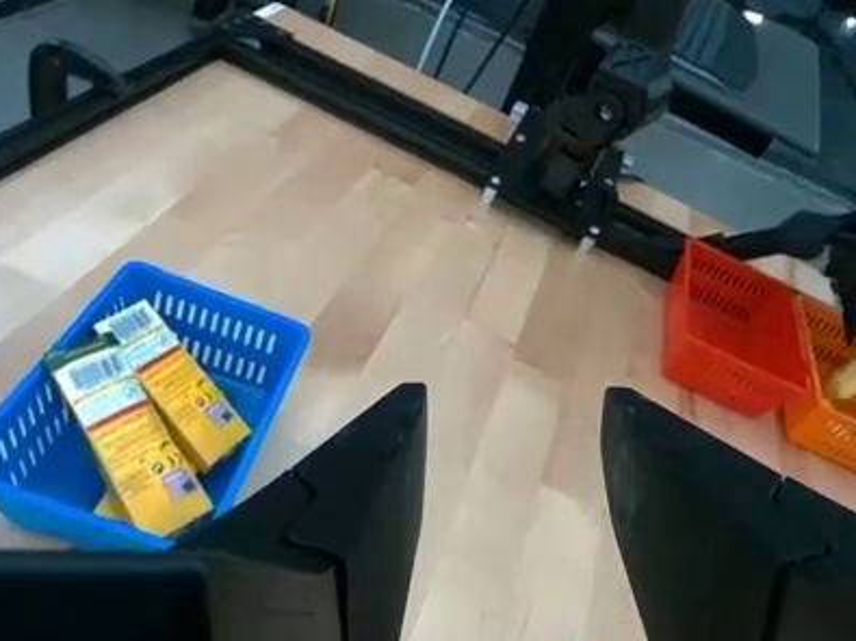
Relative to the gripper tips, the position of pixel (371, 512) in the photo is lower.
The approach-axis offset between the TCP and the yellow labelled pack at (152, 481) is 19 centimetres.
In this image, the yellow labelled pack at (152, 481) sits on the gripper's left.
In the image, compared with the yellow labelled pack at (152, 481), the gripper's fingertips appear higher.
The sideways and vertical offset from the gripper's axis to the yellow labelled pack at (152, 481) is 15 centimetres to the left and 14 centimetres down.
